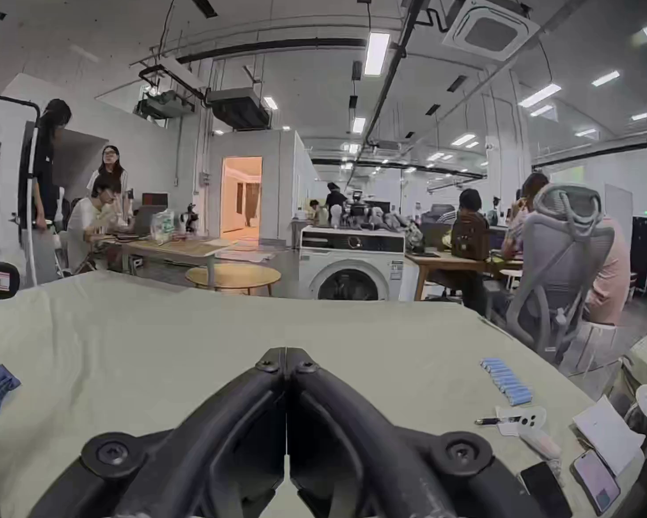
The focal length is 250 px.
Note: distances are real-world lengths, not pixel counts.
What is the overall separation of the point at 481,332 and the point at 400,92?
821.2 centimetres

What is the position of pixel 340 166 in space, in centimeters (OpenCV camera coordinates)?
(59.9, -297.0, 777.3)

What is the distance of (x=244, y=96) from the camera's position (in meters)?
4.255

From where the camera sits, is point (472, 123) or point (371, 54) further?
point (472, 123)

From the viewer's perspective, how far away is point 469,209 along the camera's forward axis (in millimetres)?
1930

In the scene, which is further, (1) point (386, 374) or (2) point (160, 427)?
(1) point (386, 374)

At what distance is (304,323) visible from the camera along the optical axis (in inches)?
33.56

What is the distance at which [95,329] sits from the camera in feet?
1.703

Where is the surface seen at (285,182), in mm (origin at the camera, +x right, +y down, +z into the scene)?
(-924, -1902, 6019)

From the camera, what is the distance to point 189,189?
17.595 ft

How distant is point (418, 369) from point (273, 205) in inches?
234.72

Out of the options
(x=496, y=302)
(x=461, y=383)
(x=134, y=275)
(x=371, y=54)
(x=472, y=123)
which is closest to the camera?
(x=461, y=383)

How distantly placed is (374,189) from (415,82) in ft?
11.901

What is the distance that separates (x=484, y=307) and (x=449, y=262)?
33.4 centimetres

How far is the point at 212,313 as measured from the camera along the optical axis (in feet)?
2.771

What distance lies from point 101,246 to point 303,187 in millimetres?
5956

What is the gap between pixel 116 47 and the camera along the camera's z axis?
3171mm

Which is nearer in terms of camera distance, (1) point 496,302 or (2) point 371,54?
(1) point 496,302

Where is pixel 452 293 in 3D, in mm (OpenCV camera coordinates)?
(1283, 350, 2309)

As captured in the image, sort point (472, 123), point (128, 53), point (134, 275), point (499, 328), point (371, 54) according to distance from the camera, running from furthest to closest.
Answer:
point (472, 123)
point (128, 53)
point (371, 54)
point (134, 275)
point (499, 328)

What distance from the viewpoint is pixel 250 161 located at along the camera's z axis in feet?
19.744

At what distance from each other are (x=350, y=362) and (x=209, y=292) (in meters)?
0.745

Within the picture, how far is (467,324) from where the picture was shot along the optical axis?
0.872m
